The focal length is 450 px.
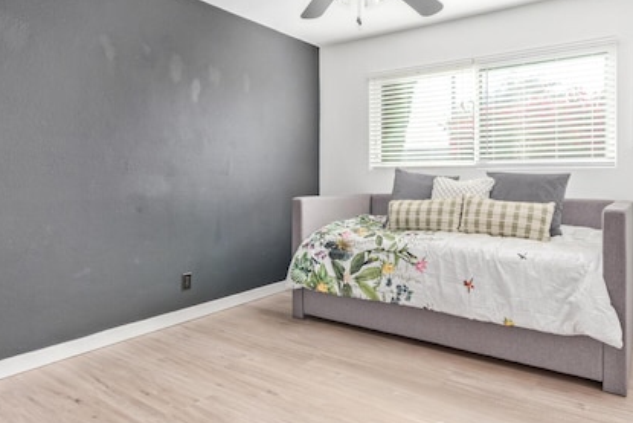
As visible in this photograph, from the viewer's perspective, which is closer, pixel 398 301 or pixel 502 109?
pixel 398 301

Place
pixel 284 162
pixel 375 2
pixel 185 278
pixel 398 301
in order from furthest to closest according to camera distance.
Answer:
pixel 284 162, pixel 185 278, pixel 398 301, pixel 375 2

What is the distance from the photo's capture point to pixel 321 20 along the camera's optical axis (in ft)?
11.5

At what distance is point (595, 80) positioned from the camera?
2.99 meters

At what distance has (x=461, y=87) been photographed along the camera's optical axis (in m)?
3.54

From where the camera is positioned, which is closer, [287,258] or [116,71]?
[116,71]

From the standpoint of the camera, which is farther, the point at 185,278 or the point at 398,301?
the point at 185,278

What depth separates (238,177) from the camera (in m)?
3.51

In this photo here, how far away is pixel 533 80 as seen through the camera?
3.21 meters

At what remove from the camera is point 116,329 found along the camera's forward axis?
108 inches

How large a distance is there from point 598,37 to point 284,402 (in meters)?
2.94

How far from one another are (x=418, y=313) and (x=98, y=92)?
2.25 metres

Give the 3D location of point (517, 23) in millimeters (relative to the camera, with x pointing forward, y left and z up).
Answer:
(3206, -1458, 1366)

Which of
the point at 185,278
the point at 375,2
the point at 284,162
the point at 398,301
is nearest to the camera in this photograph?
the point at 375,2

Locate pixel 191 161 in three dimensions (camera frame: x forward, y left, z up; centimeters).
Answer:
(315, 89, 36)

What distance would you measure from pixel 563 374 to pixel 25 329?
107 inches

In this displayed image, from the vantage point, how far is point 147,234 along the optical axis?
2892mm

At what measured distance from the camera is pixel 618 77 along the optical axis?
2.87m

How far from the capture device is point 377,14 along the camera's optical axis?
334cm

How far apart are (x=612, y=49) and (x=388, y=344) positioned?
2369 millimetres

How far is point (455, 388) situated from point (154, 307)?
6.25ft

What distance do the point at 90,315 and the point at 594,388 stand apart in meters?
2.62

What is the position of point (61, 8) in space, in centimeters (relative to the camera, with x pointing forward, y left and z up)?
(238, 140, 111)
